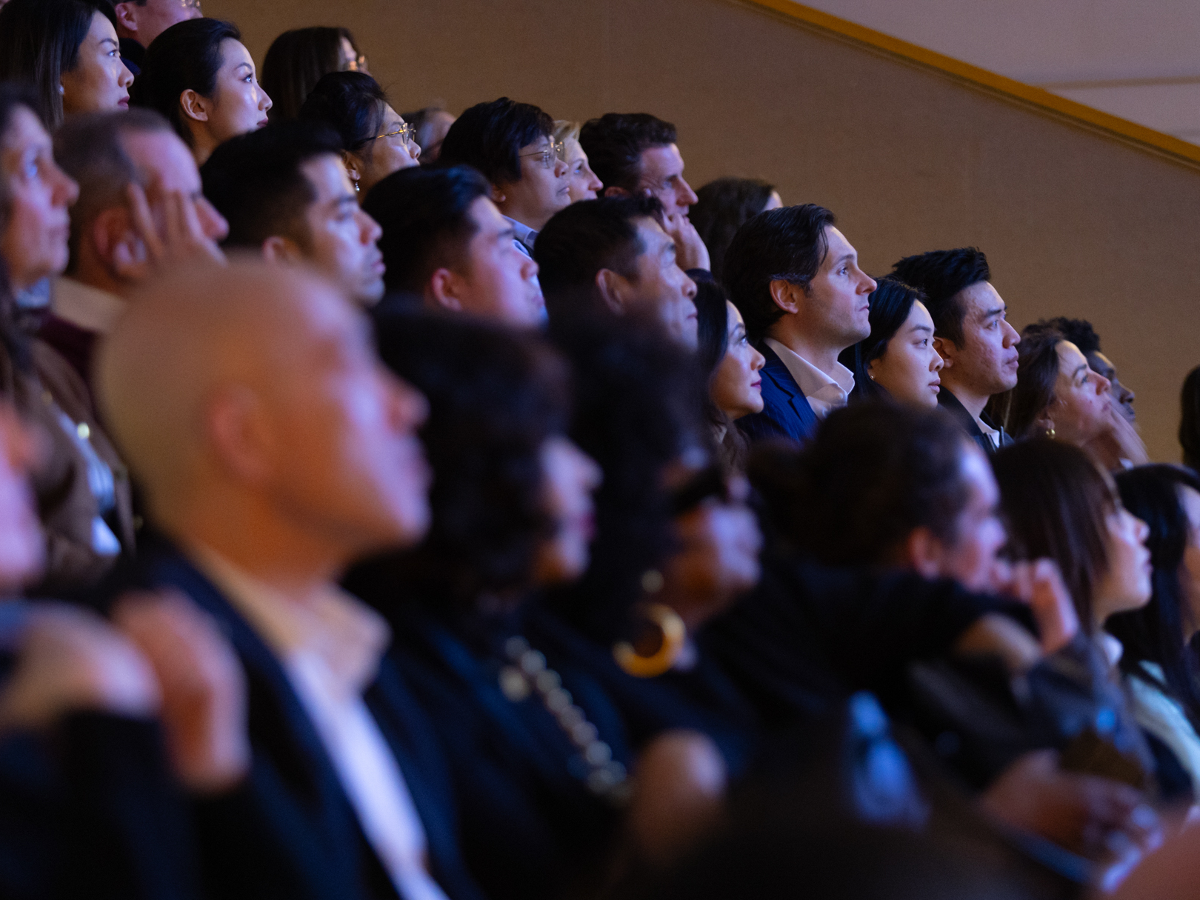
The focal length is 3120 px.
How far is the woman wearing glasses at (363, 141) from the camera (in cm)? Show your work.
Edges: (322, 77), (391, 173)
Actual span ≈ 24.6 cm
Span in the image = sqrt((391 - 322)^2 + (173 - 77)^2) = 118 px
Distance from the camera = focal length * actual span / span in the image = 3120 * 24.6 / 118 = 650.4 cm
